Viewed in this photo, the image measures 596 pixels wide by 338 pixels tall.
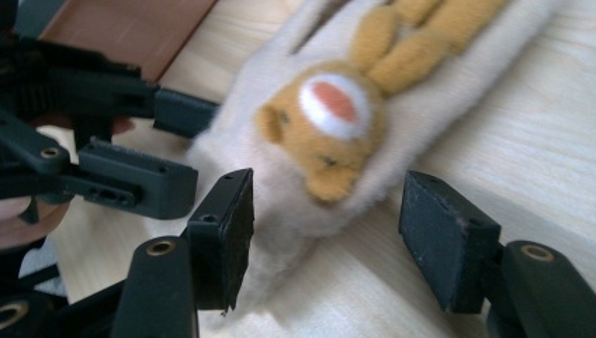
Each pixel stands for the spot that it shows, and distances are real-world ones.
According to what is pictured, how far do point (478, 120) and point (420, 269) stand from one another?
69 mm

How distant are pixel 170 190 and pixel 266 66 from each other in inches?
2.41

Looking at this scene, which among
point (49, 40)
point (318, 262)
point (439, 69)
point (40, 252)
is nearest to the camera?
point (439, 69)

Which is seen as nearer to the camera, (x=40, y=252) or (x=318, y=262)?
(x=318, y=262)

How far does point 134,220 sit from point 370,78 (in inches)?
6.94

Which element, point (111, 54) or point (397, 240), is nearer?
point (397, 240)

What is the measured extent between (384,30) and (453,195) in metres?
0.07

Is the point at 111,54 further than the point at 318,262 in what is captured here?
Yes

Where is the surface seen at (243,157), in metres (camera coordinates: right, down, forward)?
(-0.020, -0.005, 0.114)

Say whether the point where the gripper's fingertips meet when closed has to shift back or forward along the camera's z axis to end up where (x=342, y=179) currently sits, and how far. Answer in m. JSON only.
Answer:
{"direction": "back", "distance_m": 0.022}

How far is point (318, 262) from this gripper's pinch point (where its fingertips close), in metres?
0.04

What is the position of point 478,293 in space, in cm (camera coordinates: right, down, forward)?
(4.2, 2.8, 6.9)

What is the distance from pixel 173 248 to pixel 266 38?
0.554 ft

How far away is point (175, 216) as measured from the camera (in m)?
0.12

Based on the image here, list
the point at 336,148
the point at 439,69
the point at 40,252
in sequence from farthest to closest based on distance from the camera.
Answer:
the point at 40,252, the point at 439,69, the point at 336,148

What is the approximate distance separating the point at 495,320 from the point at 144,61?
0.25 m

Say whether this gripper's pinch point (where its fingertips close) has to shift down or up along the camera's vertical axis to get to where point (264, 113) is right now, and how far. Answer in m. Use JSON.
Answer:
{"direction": "up", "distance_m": 0.025}

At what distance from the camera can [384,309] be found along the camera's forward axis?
11.4 cm

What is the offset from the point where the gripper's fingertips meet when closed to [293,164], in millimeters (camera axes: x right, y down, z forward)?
(-10, -10, -15)

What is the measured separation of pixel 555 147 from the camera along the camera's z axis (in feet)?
0.34

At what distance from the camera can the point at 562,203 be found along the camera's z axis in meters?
0.10

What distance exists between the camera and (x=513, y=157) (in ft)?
0.36

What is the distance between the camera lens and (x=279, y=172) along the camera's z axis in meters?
0.10

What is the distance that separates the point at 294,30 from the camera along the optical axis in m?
0.12

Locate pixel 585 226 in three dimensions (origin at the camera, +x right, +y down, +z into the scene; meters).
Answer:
(0.090, 0.017, 0.094)

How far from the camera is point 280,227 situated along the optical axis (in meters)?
0.10

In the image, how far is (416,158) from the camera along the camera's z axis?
120 millimetres
